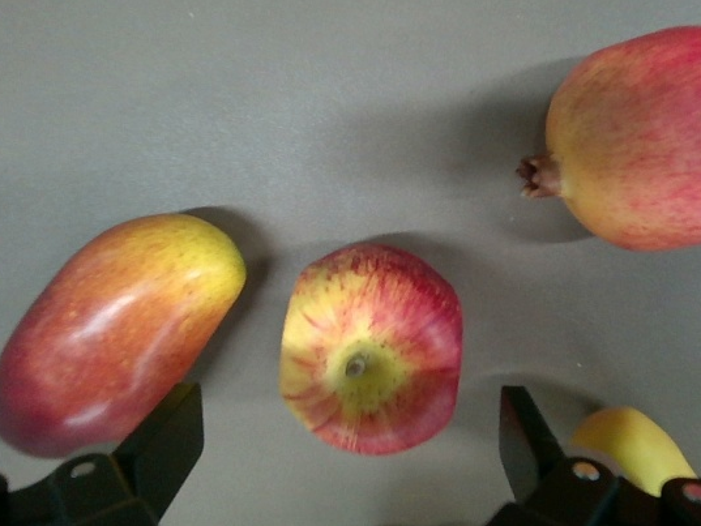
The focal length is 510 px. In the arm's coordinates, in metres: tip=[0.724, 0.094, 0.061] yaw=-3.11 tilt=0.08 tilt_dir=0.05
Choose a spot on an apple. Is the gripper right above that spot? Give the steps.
Apple: at (372, 367)
Where the gripper would land: (351, 413)
Gap right in the picture ≈ 0.007 m
Gap up in the picture ≈ 0.015 m
Picture right, in the arm's axes = (cos(yaw), sin(yaw)) = (cos(-3.11), sin(-3.11)) = (-1.000, -0.032)
Picture up, in the arm's axes = (-sin(yaw), cos(yaw)) = (0.032, -1.000)
Move = gap right × picture right + gap up × picture up = 0.007 × (-1.000, -0.032) + 0.015 × (0.032, -1.000) = (-0.007, -0.015) m
Target = tip + move = (0.724, 0.094) + (-0.007, -0.015) = (0.717, 0.079) m
Distance to move = √((-0.007)² + (-0.015)²) = 0.017 m
Lined up (within 0.02 m)? 0.017 < 0.02, so yes
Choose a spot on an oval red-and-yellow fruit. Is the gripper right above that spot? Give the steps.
Oval red-and-yellow fruit: at (111, 328)
Where the gripper would land: (351, 413)
Gap right in the picture ≈ -0.086 m
Gap up in the picture ≈ 0.026 m
Picture right, in the arm's axes = (cos(yaw), sin(yaw)) = (cos(-3.11), sin(-3.11)) = (-1.000, -0.032)
Picture up, in the arm's axes = (-sin(yaw), cos(yaw)) = (0.032, -1.000)
Move = gap right × picture right + gap up × picture up = -0.086 × (-1.000, -0.032) + 0.026 × (0.032, -1.000) = (0.087, -0.023) m
Target = tip + move = (0.724, 0.094) + (0.087, -0.023) = (0.811, 0.071) m
Distance to move = √(0.087² + (-0.023)²) = 0.090 m
Lined up (within 0.02 m)? 0.090 ≥ 0.02, so no
